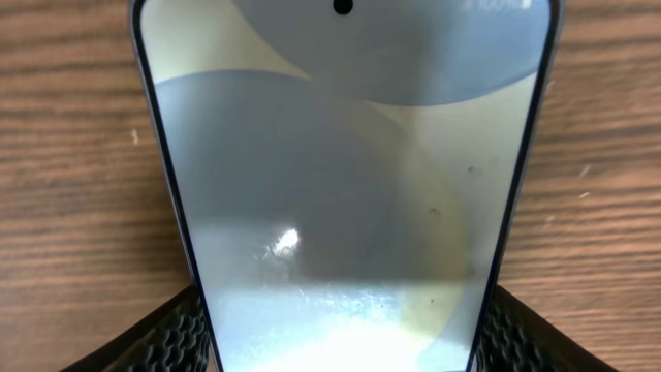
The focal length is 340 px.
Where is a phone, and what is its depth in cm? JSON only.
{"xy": [345, 109], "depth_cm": 6.5}
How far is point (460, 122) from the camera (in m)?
0.065
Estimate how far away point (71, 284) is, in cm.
9.8
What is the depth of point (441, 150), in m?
0.068
